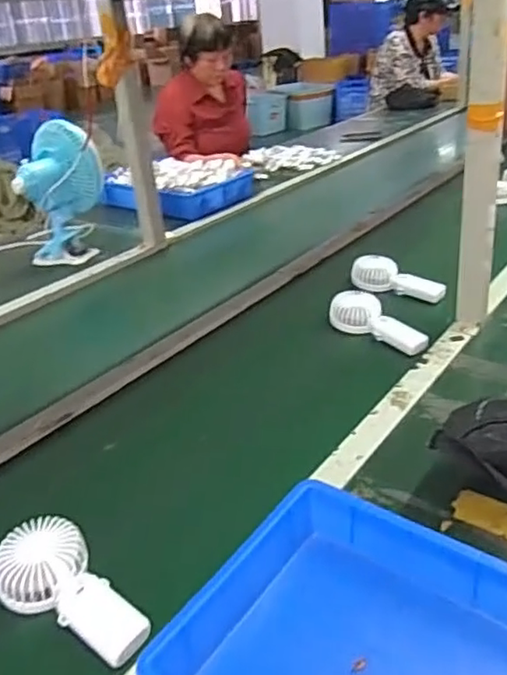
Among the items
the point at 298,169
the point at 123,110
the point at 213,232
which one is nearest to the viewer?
the point at 123,110

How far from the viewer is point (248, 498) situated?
71.8 centimetres

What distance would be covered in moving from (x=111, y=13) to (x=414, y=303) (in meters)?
0.911

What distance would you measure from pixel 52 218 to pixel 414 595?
3.974 feet

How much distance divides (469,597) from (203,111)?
2110 mm

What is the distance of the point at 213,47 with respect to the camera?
7.455 feet

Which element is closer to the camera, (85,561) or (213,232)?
(85,561)

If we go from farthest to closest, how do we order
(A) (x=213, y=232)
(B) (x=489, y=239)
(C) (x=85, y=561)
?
(A) (x=213, y=232), (B) (x=489, y=239), (C) (x=85, y=561)

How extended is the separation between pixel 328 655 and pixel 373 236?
113.5cm

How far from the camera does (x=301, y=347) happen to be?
1.059m

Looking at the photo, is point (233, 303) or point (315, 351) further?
point (233, 303)

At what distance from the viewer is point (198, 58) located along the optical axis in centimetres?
228.7

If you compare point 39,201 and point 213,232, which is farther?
point 213,232

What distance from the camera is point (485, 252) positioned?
0.977 metres

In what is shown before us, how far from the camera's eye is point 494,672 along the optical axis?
510mm

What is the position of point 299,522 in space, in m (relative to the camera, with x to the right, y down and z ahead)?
(0.047, 0.185, 0.627)

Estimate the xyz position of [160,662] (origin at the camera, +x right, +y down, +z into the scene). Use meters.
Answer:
(-0.073, 0.253, 0.499)

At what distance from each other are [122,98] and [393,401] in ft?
3.157

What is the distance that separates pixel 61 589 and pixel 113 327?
0.857 meters

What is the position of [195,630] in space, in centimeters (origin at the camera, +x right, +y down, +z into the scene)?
(-4.8, 24.4, 53.1)

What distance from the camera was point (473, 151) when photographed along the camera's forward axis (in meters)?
0.876

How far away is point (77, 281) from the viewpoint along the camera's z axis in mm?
1450

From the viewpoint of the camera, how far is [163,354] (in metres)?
1.055
